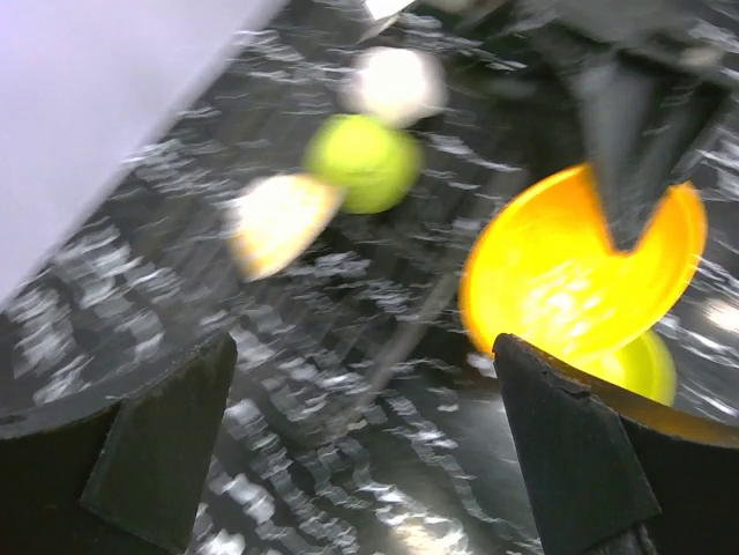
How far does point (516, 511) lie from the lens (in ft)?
1.303

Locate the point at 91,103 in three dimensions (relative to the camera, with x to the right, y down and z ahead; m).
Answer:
(-0.322, -0.205, 0.512)

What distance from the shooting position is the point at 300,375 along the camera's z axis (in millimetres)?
466

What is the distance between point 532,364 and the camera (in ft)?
0.381

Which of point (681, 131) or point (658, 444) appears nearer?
point (658, 444)

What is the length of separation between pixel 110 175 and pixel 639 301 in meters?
0.610

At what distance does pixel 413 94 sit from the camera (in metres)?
0.490

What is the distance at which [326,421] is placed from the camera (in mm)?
448

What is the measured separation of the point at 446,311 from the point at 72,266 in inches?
18.22

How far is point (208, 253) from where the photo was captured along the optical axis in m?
0.528

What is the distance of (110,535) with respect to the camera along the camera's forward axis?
0.078 metres

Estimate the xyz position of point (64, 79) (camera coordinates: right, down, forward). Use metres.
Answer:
(-0.328, -0.216, 0.475)

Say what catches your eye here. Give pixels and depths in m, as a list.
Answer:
- white bowl (398, 83): 0.482 m
- lime green bowl (364, 162): 0.449 m

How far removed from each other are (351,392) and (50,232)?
0.432 meters

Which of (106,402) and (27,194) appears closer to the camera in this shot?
(106,402)

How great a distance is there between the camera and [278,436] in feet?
1.483

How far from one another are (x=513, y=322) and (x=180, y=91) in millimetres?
558
